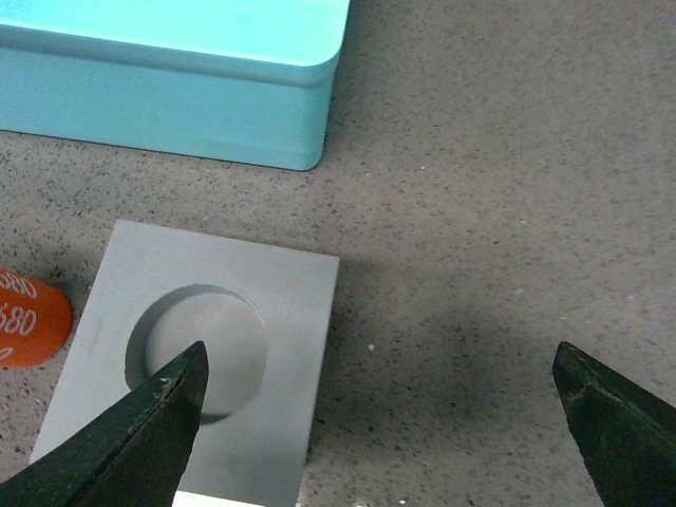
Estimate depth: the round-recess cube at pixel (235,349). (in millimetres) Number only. 159
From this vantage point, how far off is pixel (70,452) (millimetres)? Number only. 64
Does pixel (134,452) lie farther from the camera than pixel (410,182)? no
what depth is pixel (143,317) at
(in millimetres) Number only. 153
